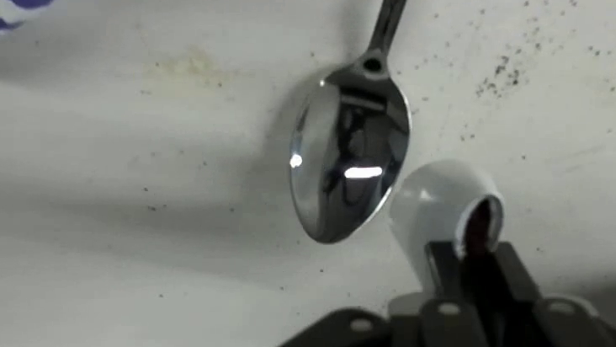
the point at (x=510, y=234) distance from viewpoint = 25 cm.
distance from camera to the silver spoon at (x=353, y=148) = 21 cm.
farther item, the point at (x=88, y=289) vs the coffee pod at (x=432, y=205) = The point at (x=88, y=289).
the point at (x=289, y=306)/the point at (x=598, y=112) closer to camera = The point at (x=598, y=112).
the point at (x=276, y=135) z-depth = 24 cm.
the point at (x=500, y=176) range from camera = 24 cm.
the point at (x=510, y=234) to the point at (x=598, y=112) straight line = 6 cm.
